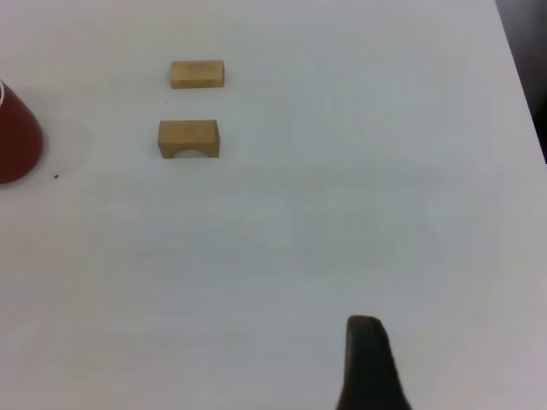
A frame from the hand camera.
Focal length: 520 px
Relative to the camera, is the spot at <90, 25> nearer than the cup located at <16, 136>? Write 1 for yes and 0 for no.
0
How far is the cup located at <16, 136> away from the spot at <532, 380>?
52.2 centimetres
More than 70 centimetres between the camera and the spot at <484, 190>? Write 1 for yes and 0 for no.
0
